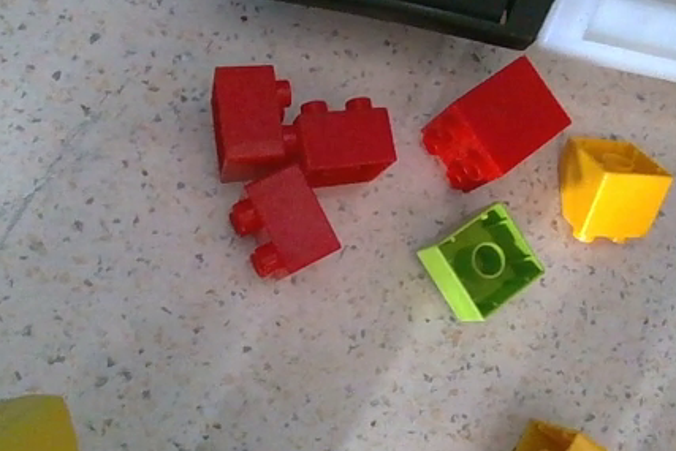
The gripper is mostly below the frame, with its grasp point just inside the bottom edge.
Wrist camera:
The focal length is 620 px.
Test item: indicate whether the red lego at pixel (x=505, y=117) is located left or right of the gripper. right
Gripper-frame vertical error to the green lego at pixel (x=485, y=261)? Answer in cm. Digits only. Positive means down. +4.8
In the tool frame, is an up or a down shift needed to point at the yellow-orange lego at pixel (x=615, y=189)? down
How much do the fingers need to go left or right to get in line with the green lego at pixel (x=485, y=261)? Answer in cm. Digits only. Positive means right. +4.0
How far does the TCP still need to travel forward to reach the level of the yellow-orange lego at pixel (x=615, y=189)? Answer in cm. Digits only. 14.7
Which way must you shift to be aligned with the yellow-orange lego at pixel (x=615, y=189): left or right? right
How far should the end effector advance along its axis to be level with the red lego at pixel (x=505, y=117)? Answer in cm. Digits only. 14.6
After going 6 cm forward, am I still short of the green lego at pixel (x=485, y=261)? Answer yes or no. Yes.
